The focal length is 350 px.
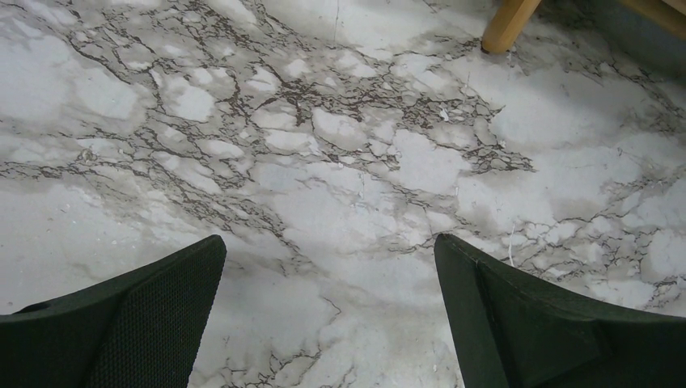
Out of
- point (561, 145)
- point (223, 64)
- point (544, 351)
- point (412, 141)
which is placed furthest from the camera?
point (561, 145)

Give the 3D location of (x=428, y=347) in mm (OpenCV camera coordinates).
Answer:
(56, 101, 237)

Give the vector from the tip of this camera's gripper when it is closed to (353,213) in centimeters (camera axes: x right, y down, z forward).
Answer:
(1.2, -0.8, 8.1)

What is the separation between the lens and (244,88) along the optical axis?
217 millimetres

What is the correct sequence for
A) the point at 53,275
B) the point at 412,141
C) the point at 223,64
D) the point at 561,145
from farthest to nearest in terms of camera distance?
the point at 561,145 > the point at 412,141 > the point at 223,64 > the point at 53,275

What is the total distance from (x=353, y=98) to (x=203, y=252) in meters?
0.154

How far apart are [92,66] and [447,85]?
229 mm

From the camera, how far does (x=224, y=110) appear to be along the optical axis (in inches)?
8.33

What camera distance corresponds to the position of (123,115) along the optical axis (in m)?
0.194

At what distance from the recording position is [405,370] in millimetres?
230

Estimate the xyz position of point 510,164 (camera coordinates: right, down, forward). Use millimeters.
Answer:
(130, -27, 275)

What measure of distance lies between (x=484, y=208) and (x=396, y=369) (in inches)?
5.14

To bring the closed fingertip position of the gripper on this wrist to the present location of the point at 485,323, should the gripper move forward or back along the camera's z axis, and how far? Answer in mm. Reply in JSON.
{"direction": "back", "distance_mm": 50}

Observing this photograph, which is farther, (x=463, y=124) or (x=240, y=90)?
(x=463, y=124)

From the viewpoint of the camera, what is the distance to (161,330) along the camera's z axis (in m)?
0.098

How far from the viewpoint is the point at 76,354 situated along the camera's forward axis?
0.067m

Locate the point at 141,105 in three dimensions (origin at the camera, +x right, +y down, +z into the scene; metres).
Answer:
(-0.116, -0.053, 0.197)

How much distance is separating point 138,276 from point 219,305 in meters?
0.110

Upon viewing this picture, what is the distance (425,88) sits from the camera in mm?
258

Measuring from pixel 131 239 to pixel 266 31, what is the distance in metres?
0.150

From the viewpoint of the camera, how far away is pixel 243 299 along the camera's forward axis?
204mm

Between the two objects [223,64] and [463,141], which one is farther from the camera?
[463,141]

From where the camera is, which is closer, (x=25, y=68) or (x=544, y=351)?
(x=544, y=351)

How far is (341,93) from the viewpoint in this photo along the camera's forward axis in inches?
9.32

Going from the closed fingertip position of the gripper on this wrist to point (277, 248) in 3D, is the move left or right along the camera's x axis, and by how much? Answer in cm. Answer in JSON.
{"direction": "left", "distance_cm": 3.5}

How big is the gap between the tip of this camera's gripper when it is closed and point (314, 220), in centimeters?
7.4

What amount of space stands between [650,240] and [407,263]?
248 mm
